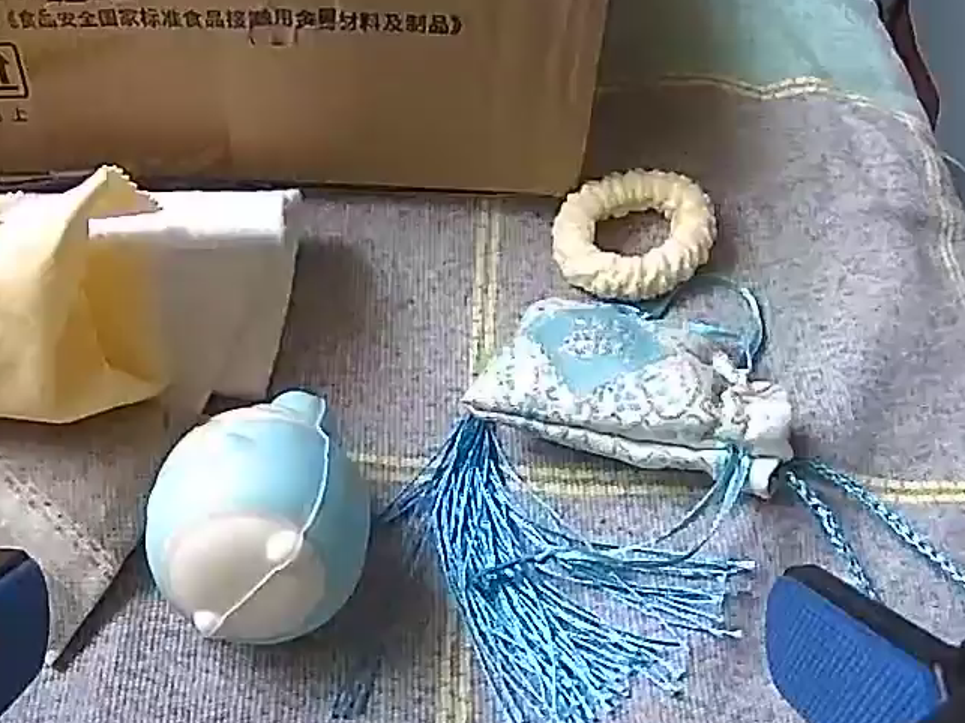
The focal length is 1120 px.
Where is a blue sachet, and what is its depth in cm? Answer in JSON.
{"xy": [623, 384], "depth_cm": 25.3}
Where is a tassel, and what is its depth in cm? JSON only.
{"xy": [571, 602], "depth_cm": 23.9}
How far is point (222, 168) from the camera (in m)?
0.310
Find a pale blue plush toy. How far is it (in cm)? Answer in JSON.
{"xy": [258, 515], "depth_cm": 20.4}
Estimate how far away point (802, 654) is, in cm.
11.5
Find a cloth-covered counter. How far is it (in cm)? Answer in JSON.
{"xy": [826, 182], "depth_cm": 32.6}
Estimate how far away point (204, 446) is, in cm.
21.6
